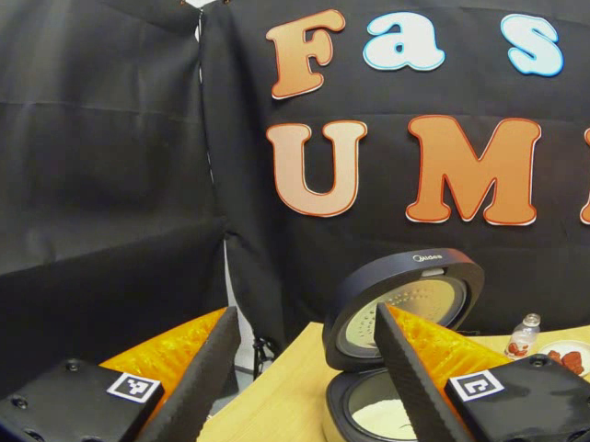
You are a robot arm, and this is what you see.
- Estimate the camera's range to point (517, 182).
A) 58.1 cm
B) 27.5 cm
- A) 58.1 cm
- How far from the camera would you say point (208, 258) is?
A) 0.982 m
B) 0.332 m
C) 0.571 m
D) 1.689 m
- A) 0.982 m
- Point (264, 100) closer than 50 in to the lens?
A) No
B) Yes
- B) Yes
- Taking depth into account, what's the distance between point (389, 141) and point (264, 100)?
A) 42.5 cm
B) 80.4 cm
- A) 42.5 cm
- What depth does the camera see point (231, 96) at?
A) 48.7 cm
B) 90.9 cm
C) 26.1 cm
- B) 90.9 cm
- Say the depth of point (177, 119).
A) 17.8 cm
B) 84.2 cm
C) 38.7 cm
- B) 84.2 cm
